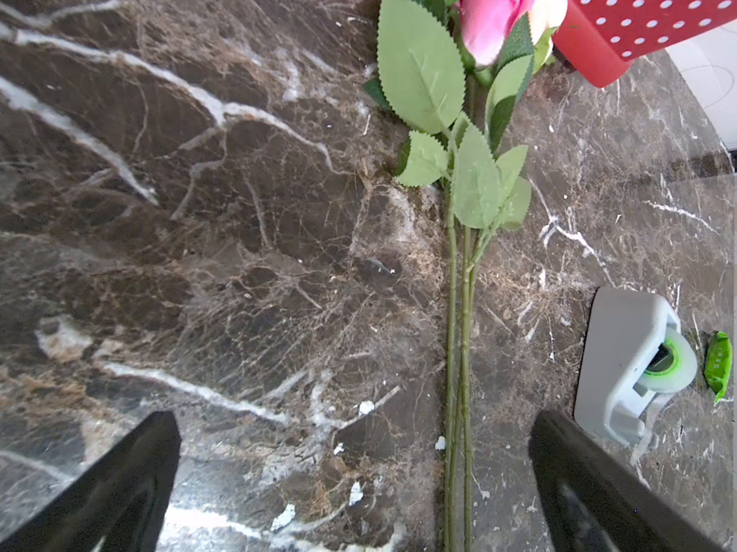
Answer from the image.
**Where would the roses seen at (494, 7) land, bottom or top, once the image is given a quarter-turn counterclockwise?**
top

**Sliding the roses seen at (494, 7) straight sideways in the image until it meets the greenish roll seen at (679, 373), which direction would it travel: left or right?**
right

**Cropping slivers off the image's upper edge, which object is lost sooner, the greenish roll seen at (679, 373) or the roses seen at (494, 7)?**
the roses

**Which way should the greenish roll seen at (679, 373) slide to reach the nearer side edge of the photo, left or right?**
right

